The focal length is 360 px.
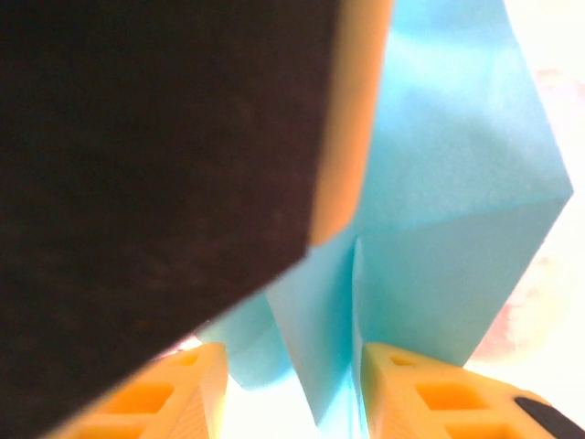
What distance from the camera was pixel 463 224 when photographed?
0.08 m

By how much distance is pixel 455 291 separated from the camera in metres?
0.08

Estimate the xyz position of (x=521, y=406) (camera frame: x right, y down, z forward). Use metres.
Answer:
(0.039, 0.031, 0.060)

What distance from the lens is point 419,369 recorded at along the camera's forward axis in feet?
0.24

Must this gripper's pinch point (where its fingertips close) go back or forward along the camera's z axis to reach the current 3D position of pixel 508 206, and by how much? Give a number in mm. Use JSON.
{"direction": "back", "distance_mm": 18}

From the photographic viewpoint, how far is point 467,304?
0.08 meters

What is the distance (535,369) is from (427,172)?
78 mm

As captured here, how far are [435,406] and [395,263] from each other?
0.03 m

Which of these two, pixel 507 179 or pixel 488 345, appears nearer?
pixel 507 179

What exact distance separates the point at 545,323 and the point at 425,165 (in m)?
0.07

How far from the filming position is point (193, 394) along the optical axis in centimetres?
6.7

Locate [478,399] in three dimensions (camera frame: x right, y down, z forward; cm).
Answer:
(3.4, 3.2, 6.5)

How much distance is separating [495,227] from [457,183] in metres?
0.01

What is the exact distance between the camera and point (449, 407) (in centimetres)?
7.2

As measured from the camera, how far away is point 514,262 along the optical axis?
0.08 meters

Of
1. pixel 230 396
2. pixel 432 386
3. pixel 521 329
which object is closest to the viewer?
pixel 432 386

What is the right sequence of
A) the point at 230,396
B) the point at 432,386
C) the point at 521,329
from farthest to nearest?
the point at 230,396
the point at 521,329
the point at 432,386

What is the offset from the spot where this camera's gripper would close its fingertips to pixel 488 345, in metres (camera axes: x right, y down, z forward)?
(0.059, 0.002, 0.016)

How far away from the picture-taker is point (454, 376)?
0.232 ft

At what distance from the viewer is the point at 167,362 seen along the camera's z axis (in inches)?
3.07

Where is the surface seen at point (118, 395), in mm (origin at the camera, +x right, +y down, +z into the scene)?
(-34, 33, 69)

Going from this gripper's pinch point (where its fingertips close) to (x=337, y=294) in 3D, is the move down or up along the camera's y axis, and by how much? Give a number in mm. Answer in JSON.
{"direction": "up", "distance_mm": 18}

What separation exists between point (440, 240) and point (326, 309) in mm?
30

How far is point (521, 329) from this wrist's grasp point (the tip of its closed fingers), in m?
0.07

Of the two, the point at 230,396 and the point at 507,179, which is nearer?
the point at 507,179

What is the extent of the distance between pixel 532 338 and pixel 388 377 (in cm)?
6.4
